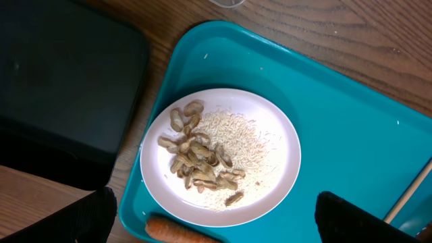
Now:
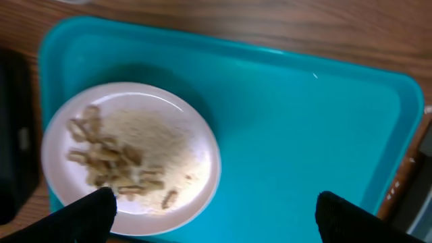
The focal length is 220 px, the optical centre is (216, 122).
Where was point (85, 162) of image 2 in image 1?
[176, 151]
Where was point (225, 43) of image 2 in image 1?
[335, 76]
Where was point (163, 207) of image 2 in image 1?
[226, 204]
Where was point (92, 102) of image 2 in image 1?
[200, 98]
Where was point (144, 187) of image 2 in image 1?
[219, 184]
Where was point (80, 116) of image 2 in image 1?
[184, 108]
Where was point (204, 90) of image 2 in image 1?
[299, 112]
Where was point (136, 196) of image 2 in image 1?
[205, 189]
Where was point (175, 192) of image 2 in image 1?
[241, 194]
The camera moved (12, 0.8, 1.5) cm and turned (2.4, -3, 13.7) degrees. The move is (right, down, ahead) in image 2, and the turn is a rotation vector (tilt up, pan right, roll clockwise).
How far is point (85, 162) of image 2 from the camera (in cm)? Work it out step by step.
Match in image 1: (176, 151)
Lens distortion: small
Corrected for the turn = (176, 151) rotated by (-2.4, 3, -13.7) degrees = (197, 167)
Disparity in x = 197 - 85 = 112 px
Pixels from centre = 197 - 216 = -19 px
Depth = (focal length * move right - pixels from centre * move ahead) / disparity = (220 * 12 - (-19) * 1.5) / 112 = (2640 - (-28.5)) / 112 = 2668.5 / 112 = 23.8 cm
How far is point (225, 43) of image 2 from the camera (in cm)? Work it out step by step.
Match in image 1: (335, 76)
Lens distortion: small
Corrected for the turn = (335, 76) rotated by (-2.4, 3, -13.7) degrees = (335, 56)
Disparity in x = 335 - 225 = 110 px
Pixels from centre = 335 - 216 = 119 px
Depth = (focal length * move right - pixels from centre * move ahead) / disparity = (220 * 12 - 119 * 1.5) / 110 = (2640 - 178.5) / 110 = 2461.5 / 110 = 22.4 cm
